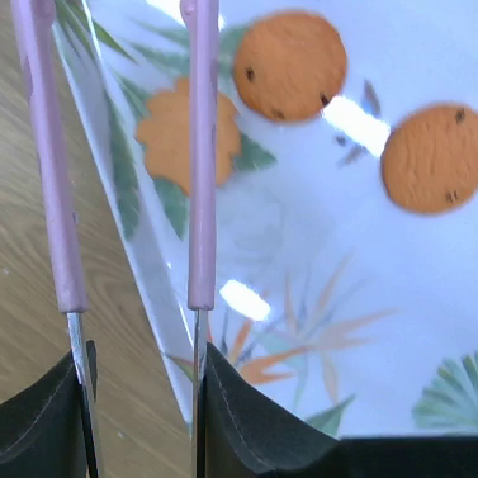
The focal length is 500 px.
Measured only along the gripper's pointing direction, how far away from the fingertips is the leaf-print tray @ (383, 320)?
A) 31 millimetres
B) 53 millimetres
B
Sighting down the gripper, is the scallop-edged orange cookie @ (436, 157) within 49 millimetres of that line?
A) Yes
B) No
B
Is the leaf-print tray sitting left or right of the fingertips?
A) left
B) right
B
